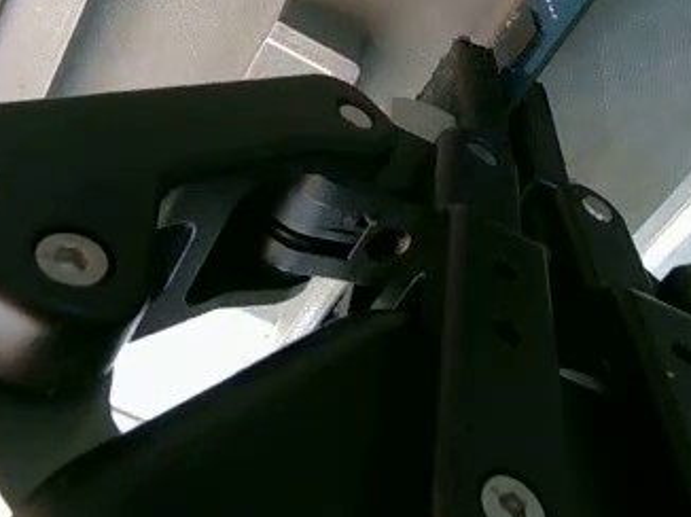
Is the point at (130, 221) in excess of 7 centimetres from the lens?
Yes
